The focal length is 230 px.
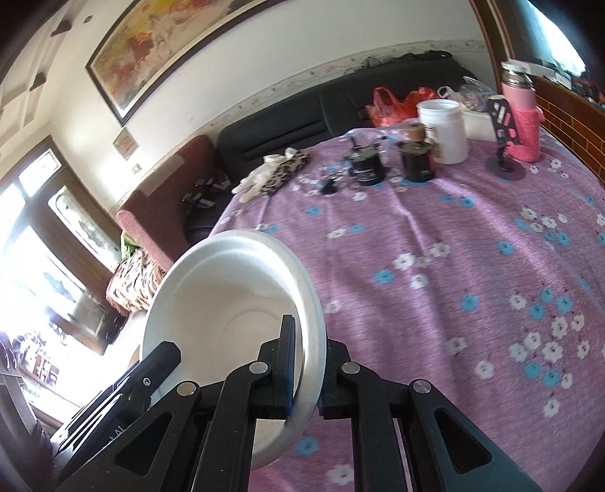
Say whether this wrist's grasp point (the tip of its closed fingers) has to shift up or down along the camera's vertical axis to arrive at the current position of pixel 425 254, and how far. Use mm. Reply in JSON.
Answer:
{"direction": "up", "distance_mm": 44}

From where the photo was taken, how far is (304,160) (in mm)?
560

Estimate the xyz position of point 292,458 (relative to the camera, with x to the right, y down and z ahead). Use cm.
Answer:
(-0.6, 18.7, 16.1)

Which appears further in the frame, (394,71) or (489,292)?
(394,71)

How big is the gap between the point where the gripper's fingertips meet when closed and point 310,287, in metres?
0.045

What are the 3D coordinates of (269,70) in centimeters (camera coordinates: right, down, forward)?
(-20.4, -133.5, 120.9)

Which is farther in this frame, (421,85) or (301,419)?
(421,85)

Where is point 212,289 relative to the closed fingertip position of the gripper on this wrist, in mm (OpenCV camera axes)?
(-58, -18, 16)

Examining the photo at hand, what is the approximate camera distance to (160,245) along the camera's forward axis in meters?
1.209

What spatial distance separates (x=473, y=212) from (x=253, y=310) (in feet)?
0.987

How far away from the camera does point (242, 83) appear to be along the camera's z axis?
130.0 centimetres

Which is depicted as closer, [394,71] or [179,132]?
[394,71]

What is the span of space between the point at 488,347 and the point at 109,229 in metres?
3.633

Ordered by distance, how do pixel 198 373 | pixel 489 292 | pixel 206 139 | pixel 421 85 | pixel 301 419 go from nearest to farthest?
pixel 301 419 < pixel 198 373 < pixel 489 292 < pixel 421 85 < pixel 206 139

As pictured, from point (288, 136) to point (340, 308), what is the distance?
54.27 inches

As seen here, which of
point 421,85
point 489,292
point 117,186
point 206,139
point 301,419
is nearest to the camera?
point 301,419

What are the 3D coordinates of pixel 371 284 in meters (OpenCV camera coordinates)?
(0.084, 0.027, 0.259)

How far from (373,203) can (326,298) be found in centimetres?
17.7

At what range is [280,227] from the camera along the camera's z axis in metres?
0.420

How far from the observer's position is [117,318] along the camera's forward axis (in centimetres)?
210.0

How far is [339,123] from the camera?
118.4cm

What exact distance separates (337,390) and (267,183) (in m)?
0.532

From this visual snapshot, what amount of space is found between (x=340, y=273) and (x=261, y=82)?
5.467ft

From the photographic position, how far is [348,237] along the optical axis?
0.323 metres

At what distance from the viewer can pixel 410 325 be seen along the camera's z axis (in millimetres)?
206

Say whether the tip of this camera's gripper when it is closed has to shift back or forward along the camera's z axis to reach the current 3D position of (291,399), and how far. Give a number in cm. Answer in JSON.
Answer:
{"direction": "back", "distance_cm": 6.2}

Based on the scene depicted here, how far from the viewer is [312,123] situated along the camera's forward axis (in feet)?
4.141
